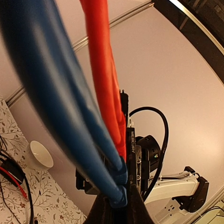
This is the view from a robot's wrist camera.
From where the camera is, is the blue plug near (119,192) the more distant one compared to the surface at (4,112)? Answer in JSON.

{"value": false}

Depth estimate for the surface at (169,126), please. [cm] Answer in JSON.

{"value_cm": 68.9}

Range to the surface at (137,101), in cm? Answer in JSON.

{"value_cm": 70.7}

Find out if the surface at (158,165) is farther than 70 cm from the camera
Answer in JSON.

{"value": false}

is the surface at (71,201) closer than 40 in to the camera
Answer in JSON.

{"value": true}

